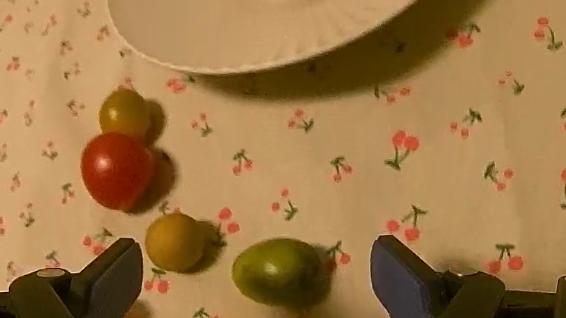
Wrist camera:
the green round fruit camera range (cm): 19.3
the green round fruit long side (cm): 4.0
